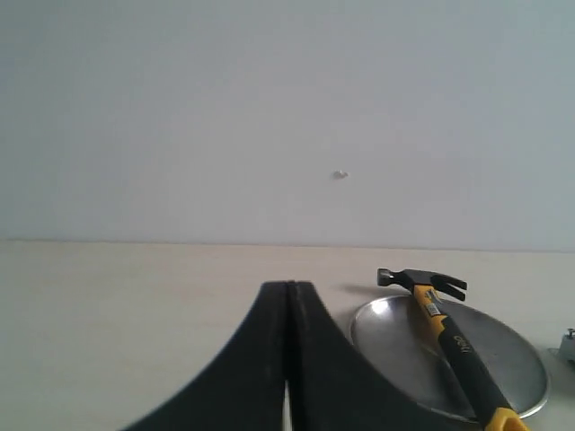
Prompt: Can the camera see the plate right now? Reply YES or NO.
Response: YES

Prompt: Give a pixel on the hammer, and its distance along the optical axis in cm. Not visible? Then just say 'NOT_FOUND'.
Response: [446, 337], 44.2 centimeters

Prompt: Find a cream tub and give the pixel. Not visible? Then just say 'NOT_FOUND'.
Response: NOT_FOUND

